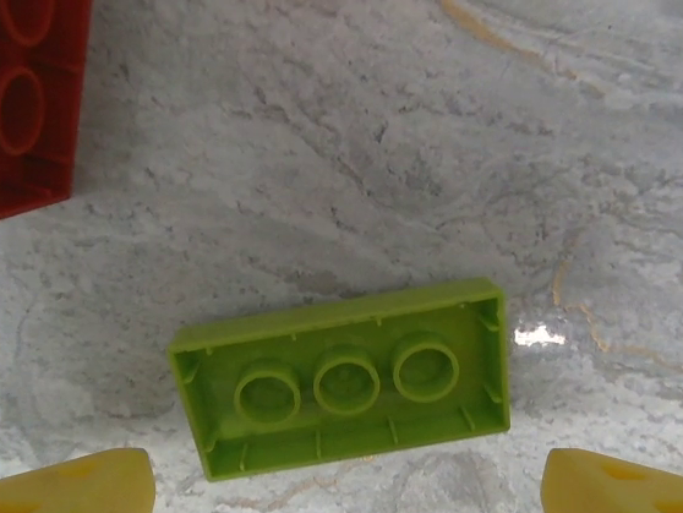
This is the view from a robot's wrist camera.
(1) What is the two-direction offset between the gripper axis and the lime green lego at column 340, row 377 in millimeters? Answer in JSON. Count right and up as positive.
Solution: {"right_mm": -1, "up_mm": 12}
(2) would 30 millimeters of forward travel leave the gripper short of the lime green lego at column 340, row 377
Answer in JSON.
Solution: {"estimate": false}
